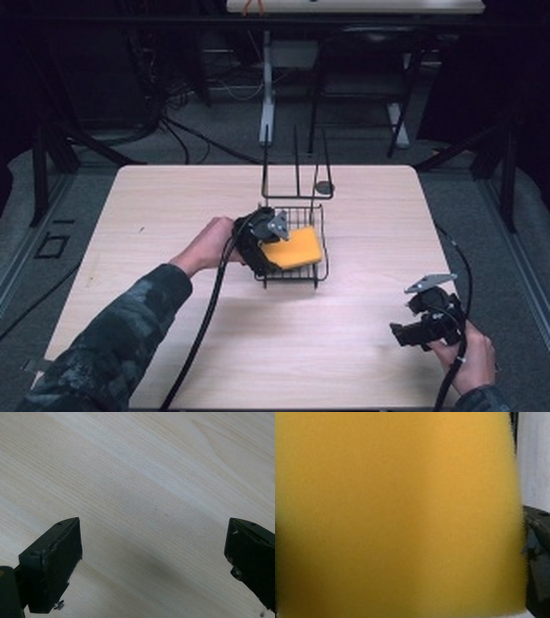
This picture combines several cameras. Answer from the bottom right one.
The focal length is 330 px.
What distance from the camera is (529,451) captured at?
17.8 cm

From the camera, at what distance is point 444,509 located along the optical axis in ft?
0.289

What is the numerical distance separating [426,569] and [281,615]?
0.130 feet

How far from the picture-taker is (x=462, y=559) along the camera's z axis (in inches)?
3.46

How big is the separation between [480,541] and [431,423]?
3.4cm

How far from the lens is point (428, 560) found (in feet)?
0.283

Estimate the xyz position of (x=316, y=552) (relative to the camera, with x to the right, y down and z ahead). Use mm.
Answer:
(-25, 10, 82)

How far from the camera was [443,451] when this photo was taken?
3.50 inches

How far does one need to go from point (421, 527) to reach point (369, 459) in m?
0.023

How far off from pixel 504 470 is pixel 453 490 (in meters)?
0.015

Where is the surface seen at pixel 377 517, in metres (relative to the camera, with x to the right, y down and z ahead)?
(-0.009, 0.001, 0.085)

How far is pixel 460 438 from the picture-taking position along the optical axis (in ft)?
0.296

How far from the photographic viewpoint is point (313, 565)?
0.082 m

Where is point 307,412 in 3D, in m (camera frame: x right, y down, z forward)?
(-0.028, -0.028, 0.084)

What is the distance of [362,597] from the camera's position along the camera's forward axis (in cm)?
8.3

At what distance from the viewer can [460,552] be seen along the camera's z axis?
88 millimetres
